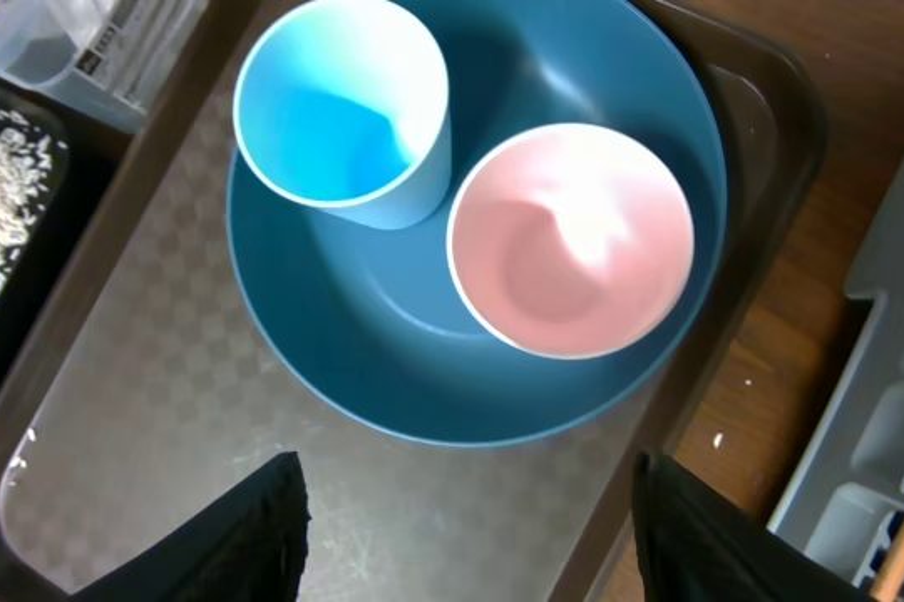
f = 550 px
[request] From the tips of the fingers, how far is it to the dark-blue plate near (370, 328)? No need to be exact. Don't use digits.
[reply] Seventeen centimetres.
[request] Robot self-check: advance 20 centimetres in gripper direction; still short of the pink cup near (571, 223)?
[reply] No.
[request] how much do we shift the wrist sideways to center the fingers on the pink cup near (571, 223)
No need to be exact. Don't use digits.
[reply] Four centimetres to the right.
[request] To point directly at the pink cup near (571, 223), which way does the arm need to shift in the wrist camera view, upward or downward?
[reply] Up.
